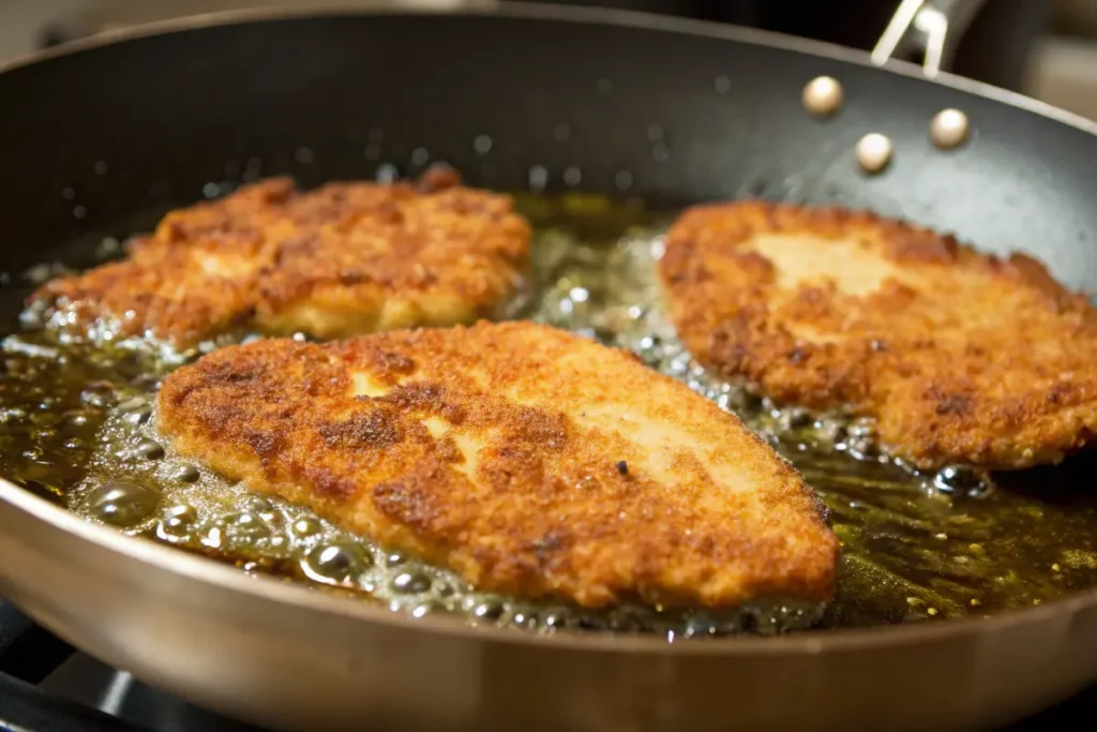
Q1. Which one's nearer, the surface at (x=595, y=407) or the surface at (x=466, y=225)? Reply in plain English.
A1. The surface at (x=595, y=407) is closer.

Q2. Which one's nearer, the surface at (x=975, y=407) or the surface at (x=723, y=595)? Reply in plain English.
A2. The surface at (x=723, y=595) is closer.

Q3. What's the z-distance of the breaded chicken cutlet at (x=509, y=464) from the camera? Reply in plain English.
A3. Around 34.6 cm.

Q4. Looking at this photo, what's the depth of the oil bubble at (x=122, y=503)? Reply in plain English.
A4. Estimated at 34.6 cm.

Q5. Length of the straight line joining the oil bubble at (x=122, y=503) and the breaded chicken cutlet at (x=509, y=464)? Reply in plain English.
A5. Roughly 8.6 cm.

